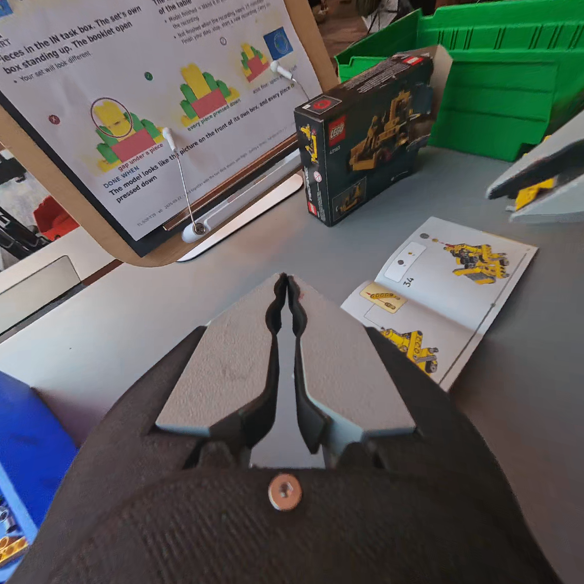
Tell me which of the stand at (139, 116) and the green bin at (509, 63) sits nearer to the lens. stand
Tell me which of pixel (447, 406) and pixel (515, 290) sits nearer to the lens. pixel (447, 406)
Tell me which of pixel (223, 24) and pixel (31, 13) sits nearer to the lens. pixel (31, 13)
